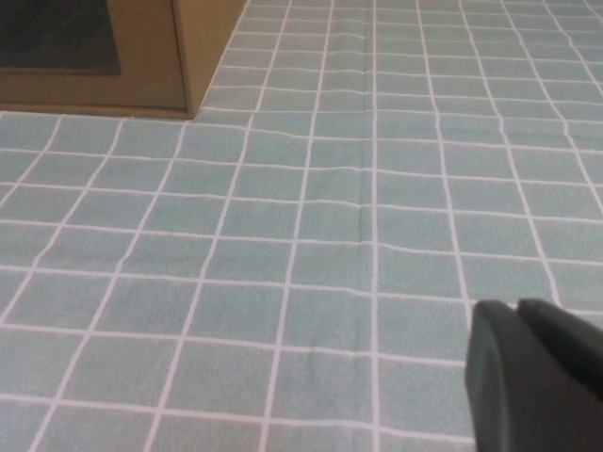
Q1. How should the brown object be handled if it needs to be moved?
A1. Grip it gently by its sides and lift it straight up so it doesn't drag on the surface beneath.

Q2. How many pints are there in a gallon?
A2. 8 pints

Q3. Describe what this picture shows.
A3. A pale green surface with a grid of white lines, which looks like a checked cloth, has a brown box-like object at the top left and a dark gripper part at the bottom right.

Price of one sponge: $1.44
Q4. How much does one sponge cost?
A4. One sponge costs $1.44.

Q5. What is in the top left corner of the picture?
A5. It is part of a brown, box-like object with a dark panel on its front.

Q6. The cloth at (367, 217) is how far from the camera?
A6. Roughly 358 mm.

